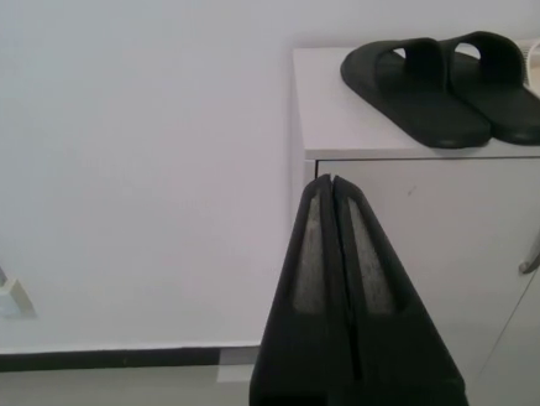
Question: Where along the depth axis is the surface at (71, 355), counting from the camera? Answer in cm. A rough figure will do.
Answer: 88

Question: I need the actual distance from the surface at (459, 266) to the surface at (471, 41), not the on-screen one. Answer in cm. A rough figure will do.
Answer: 22

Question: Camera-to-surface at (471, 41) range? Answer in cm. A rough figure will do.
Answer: 37

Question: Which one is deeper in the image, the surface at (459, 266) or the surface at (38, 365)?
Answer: surface at (38, 365)

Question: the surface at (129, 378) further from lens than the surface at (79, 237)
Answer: Yes

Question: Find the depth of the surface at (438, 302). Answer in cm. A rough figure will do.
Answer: 41

